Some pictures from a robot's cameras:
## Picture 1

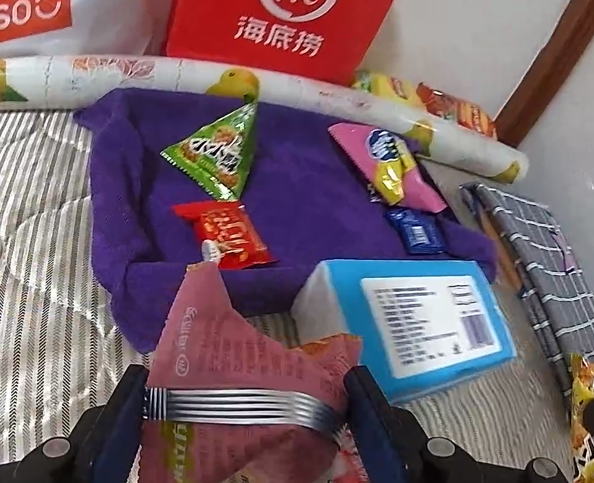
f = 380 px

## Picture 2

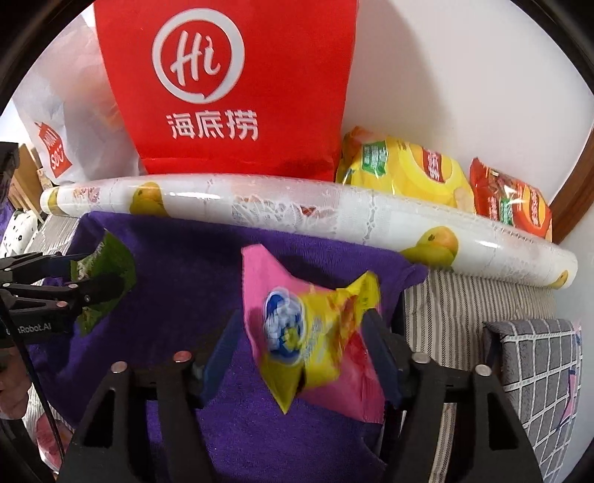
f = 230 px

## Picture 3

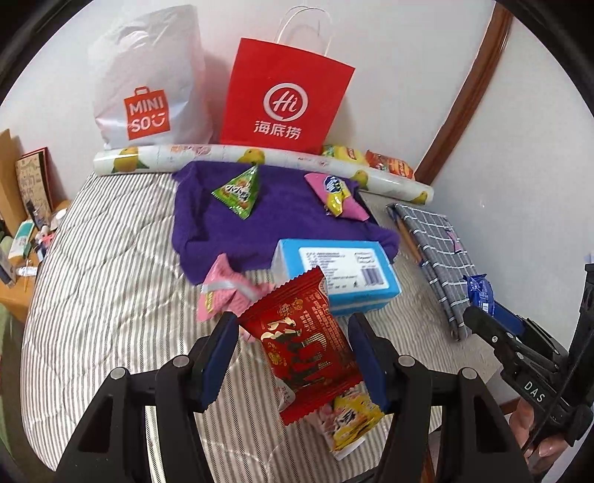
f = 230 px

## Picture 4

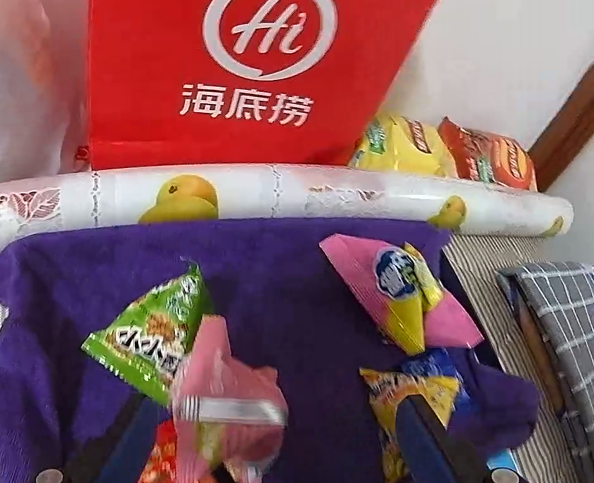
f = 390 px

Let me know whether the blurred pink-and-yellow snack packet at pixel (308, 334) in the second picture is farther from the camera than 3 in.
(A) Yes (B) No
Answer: A
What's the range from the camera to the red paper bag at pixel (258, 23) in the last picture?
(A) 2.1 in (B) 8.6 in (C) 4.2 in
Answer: B
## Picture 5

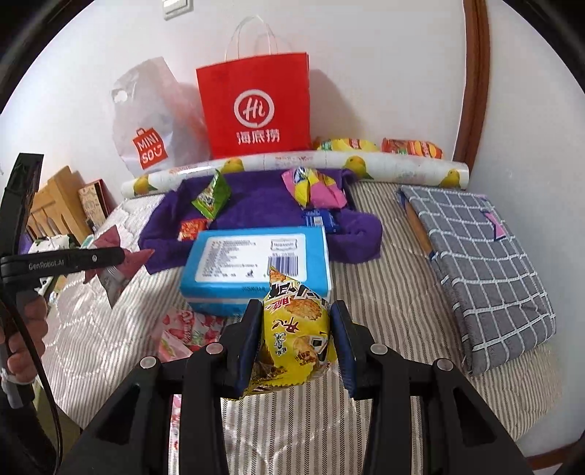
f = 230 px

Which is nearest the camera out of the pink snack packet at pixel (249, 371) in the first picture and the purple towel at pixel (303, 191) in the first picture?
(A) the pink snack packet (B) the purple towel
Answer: A
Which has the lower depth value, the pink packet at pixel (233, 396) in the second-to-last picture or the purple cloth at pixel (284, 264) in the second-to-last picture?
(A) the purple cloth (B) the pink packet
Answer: B
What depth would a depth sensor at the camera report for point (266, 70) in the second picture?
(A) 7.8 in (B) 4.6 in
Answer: B
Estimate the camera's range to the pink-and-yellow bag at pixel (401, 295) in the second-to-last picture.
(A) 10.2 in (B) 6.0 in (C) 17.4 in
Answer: A
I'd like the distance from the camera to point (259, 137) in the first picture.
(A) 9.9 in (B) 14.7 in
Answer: B
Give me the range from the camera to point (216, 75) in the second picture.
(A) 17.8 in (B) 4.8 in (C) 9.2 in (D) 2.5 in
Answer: B
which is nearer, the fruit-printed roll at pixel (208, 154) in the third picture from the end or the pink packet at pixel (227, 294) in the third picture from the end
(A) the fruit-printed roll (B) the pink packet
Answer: B
